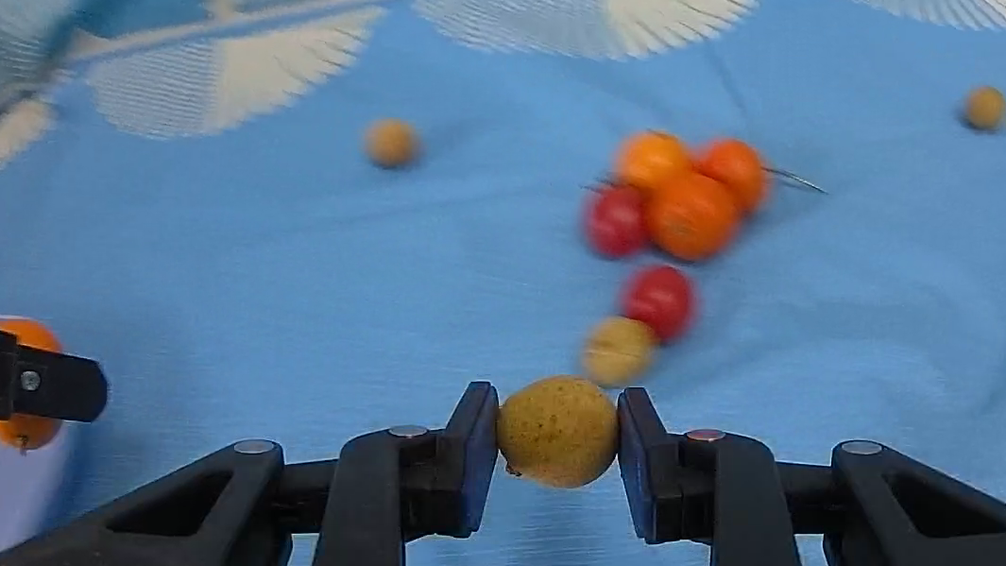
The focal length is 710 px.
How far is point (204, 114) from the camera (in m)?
0.45
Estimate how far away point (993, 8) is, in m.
0.44
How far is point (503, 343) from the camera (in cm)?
28.7
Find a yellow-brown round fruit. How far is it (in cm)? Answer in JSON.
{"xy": [556, 429], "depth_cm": 12.8}
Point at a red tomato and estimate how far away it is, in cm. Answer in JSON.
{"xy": [613, 218], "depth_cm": 31.1}
